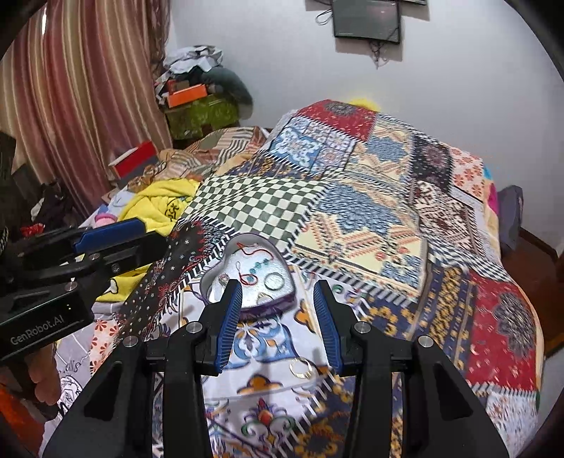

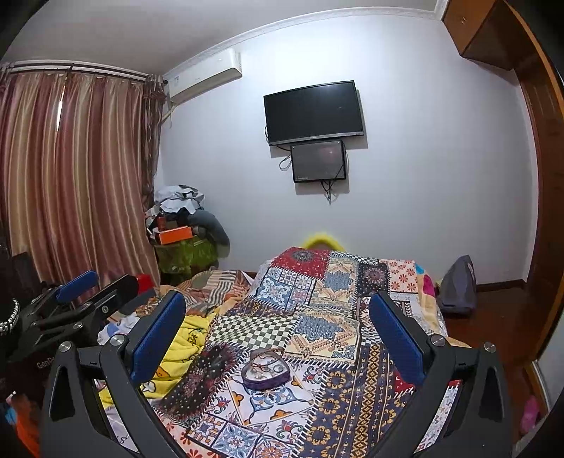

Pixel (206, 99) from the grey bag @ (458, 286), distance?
around 2.673 m
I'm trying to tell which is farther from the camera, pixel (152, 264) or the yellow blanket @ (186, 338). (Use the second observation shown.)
pixel (152, 264)
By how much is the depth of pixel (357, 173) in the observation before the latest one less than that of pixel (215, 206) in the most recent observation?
1.490 m
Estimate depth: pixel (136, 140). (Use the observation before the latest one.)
around 1.406 m
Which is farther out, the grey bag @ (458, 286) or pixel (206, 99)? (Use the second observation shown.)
pixel (206, 99)
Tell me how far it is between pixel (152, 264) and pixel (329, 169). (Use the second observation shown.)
around 1.726 m
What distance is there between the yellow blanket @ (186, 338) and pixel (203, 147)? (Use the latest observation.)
around 1.790 m
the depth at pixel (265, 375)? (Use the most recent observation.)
around 0.384 m
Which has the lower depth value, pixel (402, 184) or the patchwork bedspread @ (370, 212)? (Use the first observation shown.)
the patchwork bedspread @ (370, 212)
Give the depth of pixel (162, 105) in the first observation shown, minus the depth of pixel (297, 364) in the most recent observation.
0.885 m
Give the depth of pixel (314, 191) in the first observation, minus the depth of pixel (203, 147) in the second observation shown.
-1.574 m
